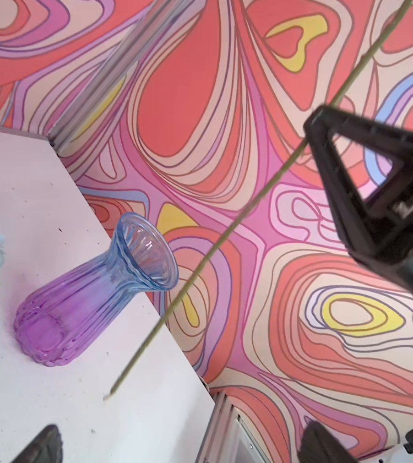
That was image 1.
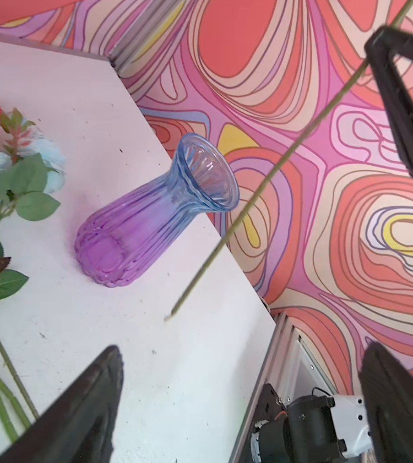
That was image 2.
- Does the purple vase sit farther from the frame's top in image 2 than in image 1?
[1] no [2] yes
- 1
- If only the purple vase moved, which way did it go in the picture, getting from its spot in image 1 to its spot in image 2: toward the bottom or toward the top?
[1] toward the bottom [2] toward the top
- 2
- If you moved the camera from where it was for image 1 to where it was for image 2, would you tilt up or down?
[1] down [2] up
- 1
